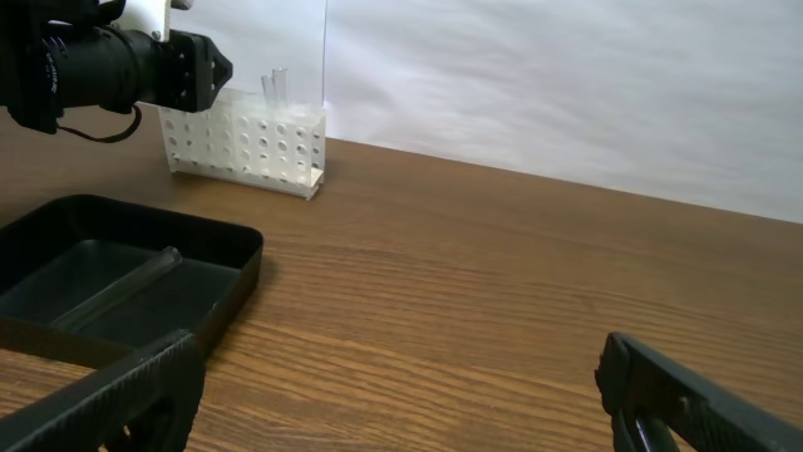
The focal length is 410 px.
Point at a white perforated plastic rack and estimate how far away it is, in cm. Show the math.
Pixel: (252, 143)
Edge pixels: (162, 122), (324, 155)
Apparent size = √((324 − 162)² + (155 − 122)²) = 165 px
Physical size ≈ 18.8 cm
Depth = focal length × physical size ÷ apparent size = 410 × 18.8 ÷ 165 = 46.7 cm
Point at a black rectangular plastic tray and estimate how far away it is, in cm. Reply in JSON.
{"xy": [77, 245], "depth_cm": 36.1}
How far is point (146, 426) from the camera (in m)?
0.084
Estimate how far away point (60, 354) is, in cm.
26.6
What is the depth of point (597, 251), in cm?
47.6
